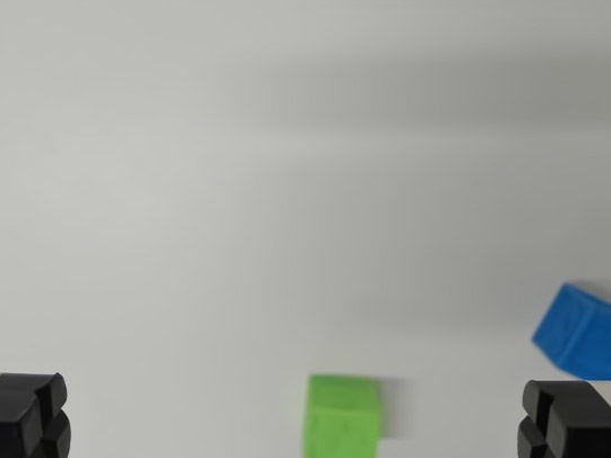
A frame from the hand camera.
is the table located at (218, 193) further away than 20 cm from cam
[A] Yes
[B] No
A
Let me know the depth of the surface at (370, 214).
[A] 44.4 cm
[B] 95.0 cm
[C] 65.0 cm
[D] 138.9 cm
A
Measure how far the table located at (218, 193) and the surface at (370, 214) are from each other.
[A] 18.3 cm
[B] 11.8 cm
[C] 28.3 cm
B
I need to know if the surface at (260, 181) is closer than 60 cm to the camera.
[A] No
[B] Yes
B
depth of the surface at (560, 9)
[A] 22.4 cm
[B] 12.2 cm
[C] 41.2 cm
C
